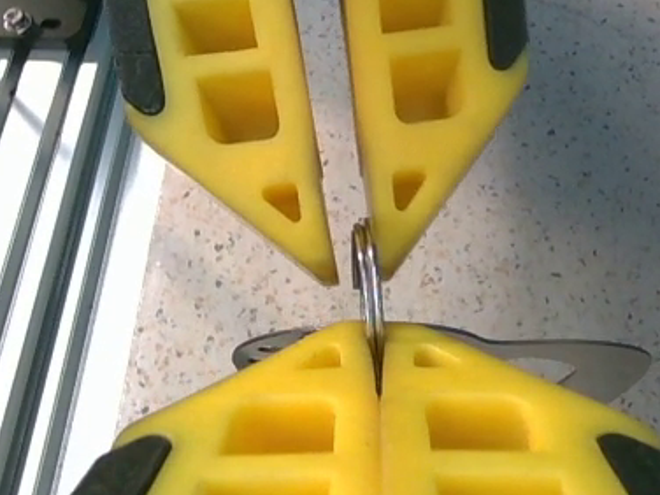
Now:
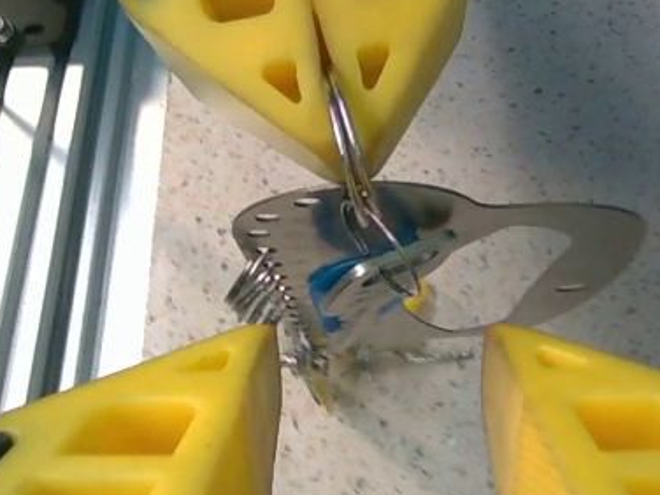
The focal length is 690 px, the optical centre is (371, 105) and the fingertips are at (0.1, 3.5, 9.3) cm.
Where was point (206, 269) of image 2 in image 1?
[199, 284]
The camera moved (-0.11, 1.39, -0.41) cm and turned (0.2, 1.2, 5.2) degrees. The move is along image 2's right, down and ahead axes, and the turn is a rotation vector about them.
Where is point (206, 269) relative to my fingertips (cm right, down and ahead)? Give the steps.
In image 1: (199, 284)
Lens distortion: small
With the camera's turn undone = (199, 284) rotated by (-0.2, -1.2, -5.2) degrees = (201, 303)
Parallax in y = 303 - 269 = 34 px
Pixels from centre = 303 - 105 = 198 px
Depth = (focal length * move down - pixels from centre * move ahead) / parallax = (690 * 1.39 - 198 * (-0.41)) / 34 = (959.1 - (-81.18)) / 34 = 1040.28 / 34 = 30.6 cm
Right of the camera = (x - centre x) * depth / focal length = (206 - 371) * 30.6 / 690 = -7.3 cm
Down from the camera = (y - centre y) * depth / focal length = (269 - 105) * 30.6 / 690 = 7.3 cm
From the fingertips = (right, down, depth) - fingertips = (-7.3, 7.3, 30.6) - (0.1, 3.5, 9.3) = (-7.4, 3.8, 21.3) cm
Is that point where the fingertips would close? no
